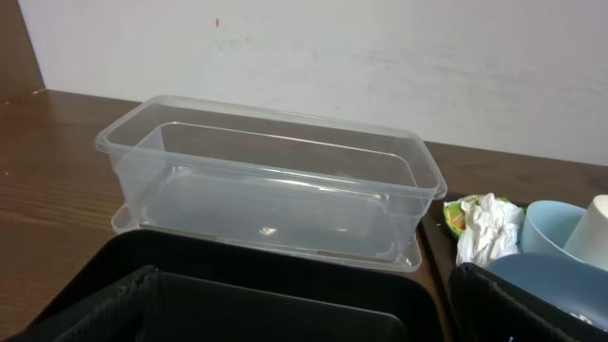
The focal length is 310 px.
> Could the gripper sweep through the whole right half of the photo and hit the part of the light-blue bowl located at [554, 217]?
Yes
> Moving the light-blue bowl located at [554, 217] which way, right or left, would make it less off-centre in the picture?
Left
